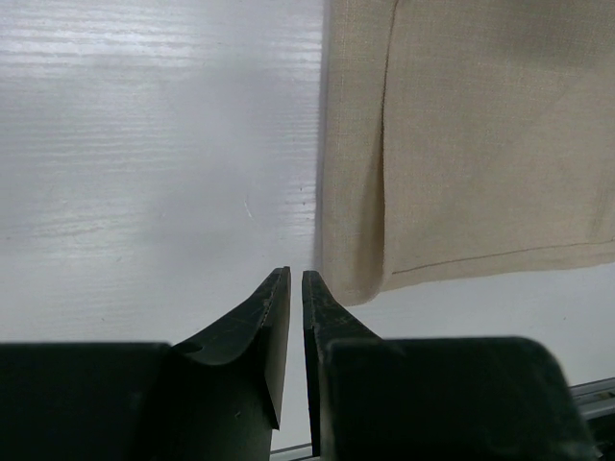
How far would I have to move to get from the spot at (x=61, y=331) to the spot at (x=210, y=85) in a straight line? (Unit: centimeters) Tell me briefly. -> Straight-line distance, the spot at (x=61, y=331) to the spot at (x=210, y=85): 15.1cm.
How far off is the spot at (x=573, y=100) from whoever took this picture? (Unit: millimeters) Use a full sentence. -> In camera coordinates, the spot at (x=573, y=100) has a depth of 233mm.
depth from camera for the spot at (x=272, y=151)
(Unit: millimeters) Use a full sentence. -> Seen from the camera, the spot at (x=272, y=151) lies at a depth of 197mm.
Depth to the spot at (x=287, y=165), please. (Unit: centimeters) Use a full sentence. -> The distance between the lens and the spot at (x=287, y=165) is 20.2cm.
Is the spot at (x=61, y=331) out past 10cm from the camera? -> yes
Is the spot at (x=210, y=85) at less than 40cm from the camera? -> yes
